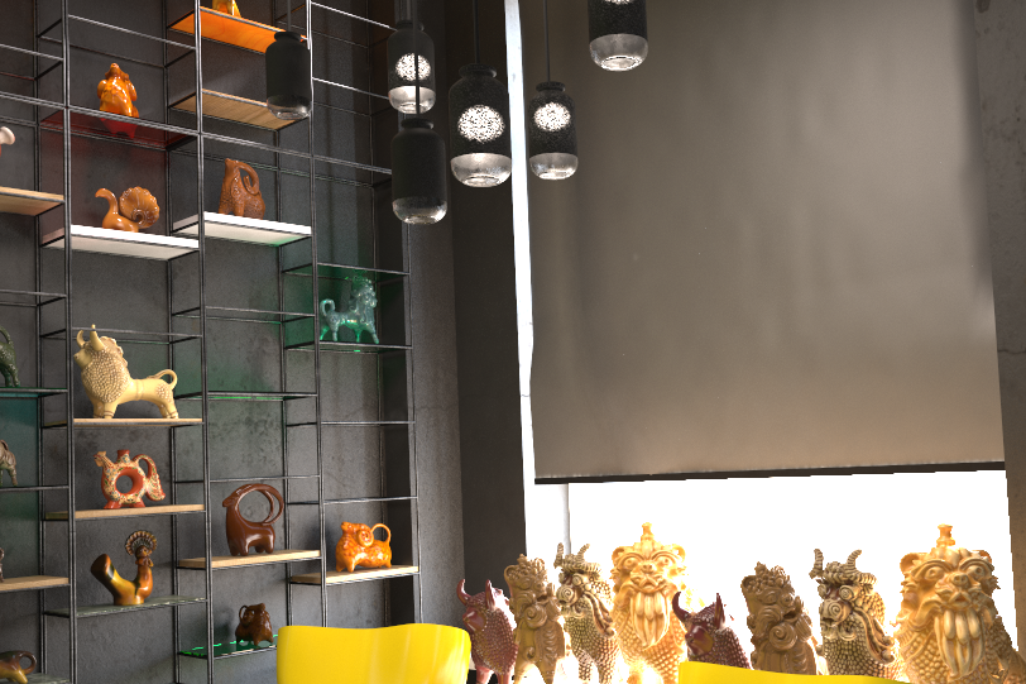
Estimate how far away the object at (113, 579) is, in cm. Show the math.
Endpoints: (136, 531), (136, 605)
True size ≈ 27.4 cm
Size in pixels = 605 - 531 = 74 px
Focal length ≈ 1120 px
Distance = focal length · true size / size in pixels = 1120 · 27.4 / 74 = 414.7 cm
